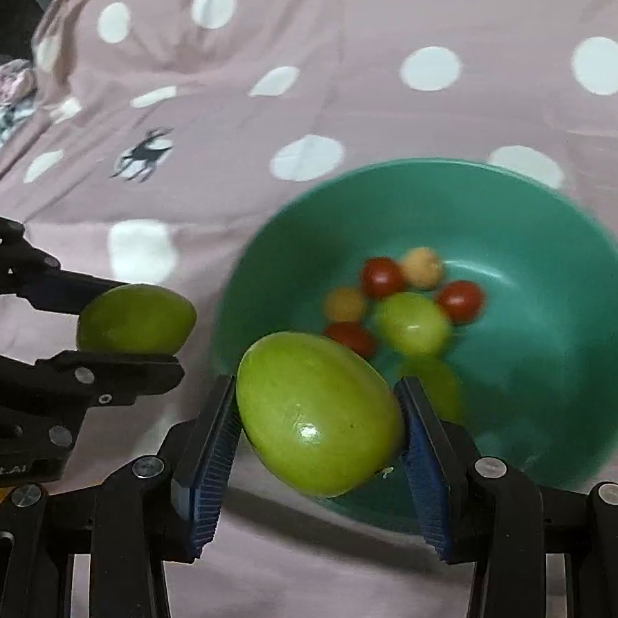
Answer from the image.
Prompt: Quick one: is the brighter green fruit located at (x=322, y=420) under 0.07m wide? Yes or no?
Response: yes

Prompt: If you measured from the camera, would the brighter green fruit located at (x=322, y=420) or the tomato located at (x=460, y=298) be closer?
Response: the brighter green fruit

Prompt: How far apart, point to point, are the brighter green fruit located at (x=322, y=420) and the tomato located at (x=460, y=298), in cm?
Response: 17.8cm

